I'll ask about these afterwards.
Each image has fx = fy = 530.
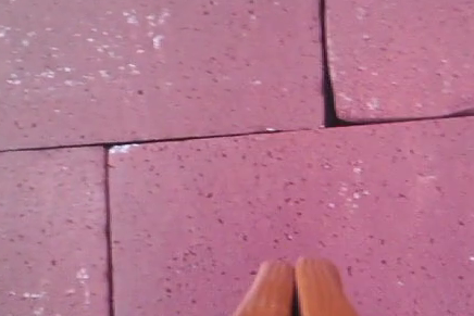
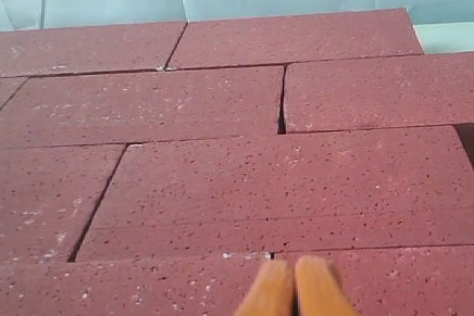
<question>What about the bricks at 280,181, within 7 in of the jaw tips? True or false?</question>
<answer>False</answer>
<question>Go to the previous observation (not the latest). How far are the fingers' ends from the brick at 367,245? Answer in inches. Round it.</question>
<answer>5</answer>
